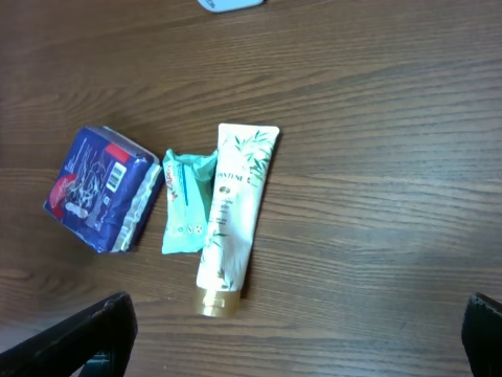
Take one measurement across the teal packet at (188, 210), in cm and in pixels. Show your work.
True span ≈ 11.7 cm
Opposite edges: (188, 251), (190, 155)
Apparent span = sqrt((190 - 188)^2 + (251 - 155)^2) = 96 px
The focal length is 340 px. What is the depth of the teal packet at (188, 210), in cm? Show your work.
Depth = focal length * true span / apparent span = 340 * 11.7 / 96 = 41.4 cm
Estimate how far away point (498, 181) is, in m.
0.31
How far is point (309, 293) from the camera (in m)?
0.37
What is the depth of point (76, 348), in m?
0.07
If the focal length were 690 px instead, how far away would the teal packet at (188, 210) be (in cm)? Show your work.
Depth = focal length * true span / apparent span = 690 * 11.7 / 96 = 84.1 cm
